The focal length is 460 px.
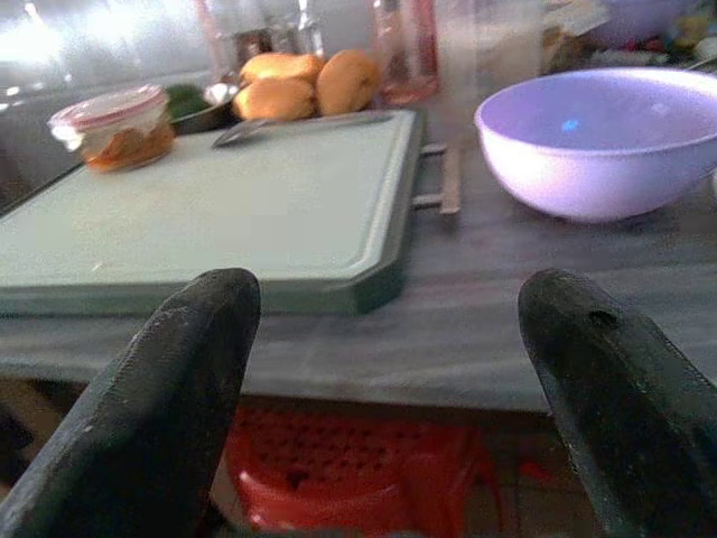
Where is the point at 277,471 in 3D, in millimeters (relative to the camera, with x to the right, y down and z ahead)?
(-83, 202, 459)

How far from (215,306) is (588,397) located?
6.2 centimetres

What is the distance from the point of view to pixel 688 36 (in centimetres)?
47.3

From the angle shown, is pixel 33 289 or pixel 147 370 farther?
pixel 33 289

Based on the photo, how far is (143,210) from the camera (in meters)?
0.359

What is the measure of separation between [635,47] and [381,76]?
283mm

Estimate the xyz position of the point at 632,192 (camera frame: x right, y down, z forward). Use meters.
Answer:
(0.131, -0.038, 0.217)

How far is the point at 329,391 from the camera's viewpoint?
0.688ft

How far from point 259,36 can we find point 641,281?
60.6 centimetres

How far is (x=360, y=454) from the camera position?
0.451m

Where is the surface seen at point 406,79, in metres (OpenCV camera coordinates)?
(0.052, -0.217, 0.512)

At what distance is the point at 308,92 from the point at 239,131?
3.32 inches

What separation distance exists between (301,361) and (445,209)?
0.417 feet

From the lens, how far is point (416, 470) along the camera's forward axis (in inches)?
16.94

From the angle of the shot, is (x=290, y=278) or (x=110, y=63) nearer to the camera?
(x=290, y=278)

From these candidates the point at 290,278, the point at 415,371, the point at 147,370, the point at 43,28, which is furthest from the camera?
the point at 43,28

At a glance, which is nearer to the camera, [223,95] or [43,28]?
[223,95]

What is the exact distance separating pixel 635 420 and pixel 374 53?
21.22 inches

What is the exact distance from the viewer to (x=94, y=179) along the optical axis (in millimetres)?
437

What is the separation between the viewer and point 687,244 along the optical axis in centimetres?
22.9

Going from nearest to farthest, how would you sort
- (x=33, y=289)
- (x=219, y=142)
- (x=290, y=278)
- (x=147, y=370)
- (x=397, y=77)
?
1. (x=147, y=370)
2. (x=290, y=278)
3. (x=33, y=289)
4. (x=219, y=142)
5. (x=397, y=77)

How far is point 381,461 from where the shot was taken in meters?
0.439

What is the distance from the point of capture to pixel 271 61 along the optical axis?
1.781 feet
